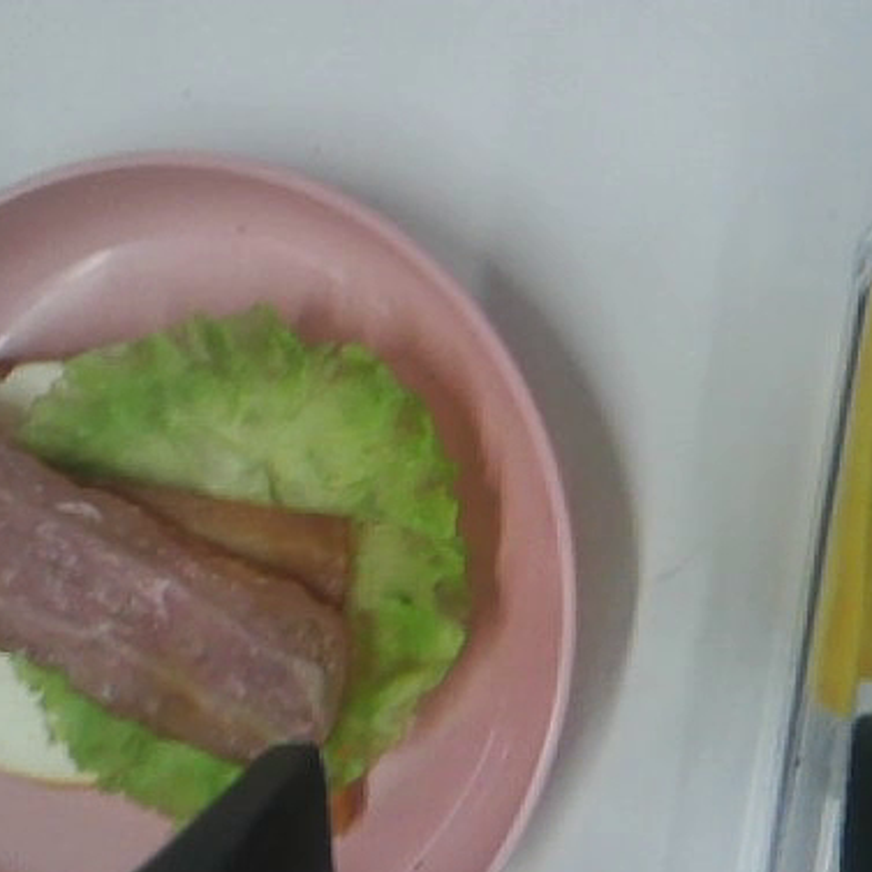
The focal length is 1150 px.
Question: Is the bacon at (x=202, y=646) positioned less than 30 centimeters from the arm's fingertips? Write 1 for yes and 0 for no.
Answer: 1

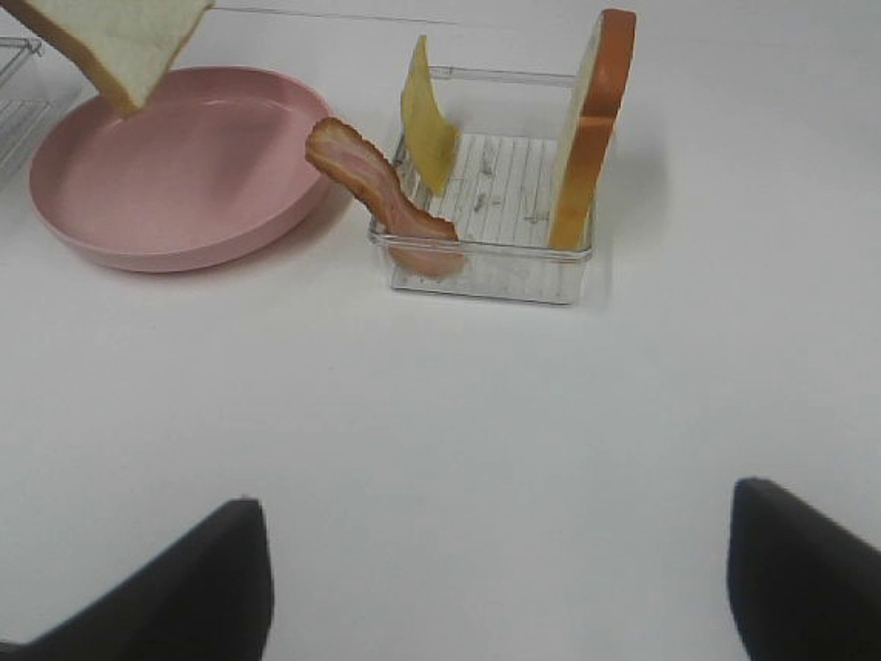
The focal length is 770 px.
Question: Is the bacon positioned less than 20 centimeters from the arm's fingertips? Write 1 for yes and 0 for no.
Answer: 0

